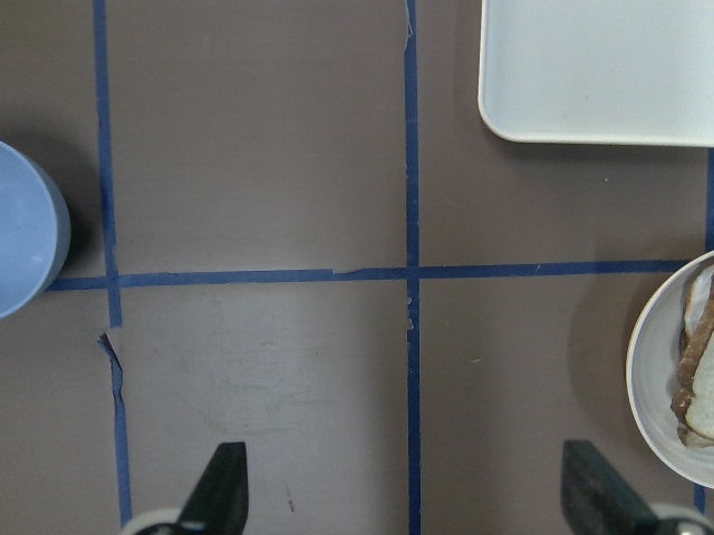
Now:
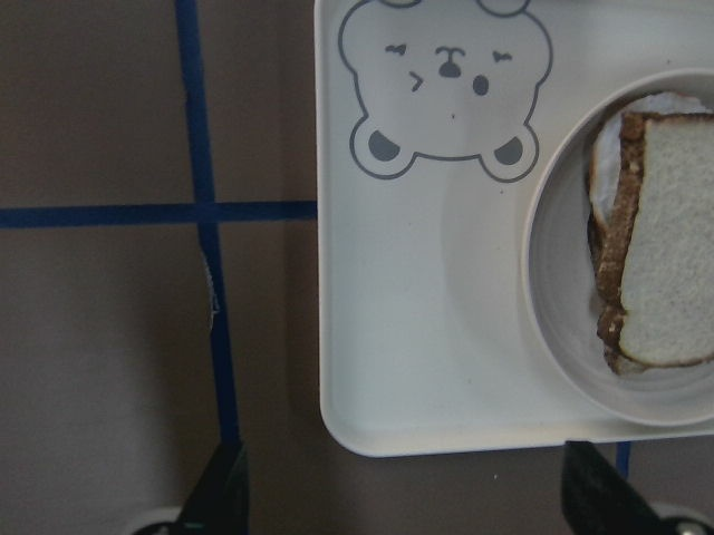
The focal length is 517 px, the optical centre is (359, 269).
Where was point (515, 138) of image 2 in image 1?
out of view
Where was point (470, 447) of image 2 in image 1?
[592, 137]
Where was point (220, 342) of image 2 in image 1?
[412, 55]
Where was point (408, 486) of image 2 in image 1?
[543, 177]
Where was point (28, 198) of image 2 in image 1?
out of view
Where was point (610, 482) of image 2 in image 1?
on the gripper
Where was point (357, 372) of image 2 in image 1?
[506, 82]
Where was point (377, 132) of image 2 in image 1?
out of view
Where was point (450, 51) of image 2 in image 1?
out of view
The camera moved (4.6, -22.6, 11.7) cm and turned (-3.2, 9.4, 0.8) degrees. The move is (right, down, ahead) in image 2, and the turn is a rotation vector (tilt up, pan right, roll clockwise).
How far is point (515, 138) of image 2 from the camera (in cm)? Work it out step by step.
Same point in image 1: out of view, so can't triangulate
Depth by eye ~ 28.1 cm
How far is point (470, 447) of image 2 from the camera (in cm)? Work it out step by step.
Same point in image 1: (592, 137)
Lens distortion: small
With the camera's turn undone = (592, 137) rotated by (3.2, -9.4, -0.8) degrees = (497, 112)
Parallax in y = 112 - 447 = -335 px
Pixels from centre = 112 - 269 = -157 px
Depth = (focal length * move down - pixels from centre * move ahead) / parallax = (517 * (-22.6) - (-157) * 11.7) / (-335) = (-11684.2 - (-1836.9)) / (-335) = -9847.3 / (-335) = 29.4 cm
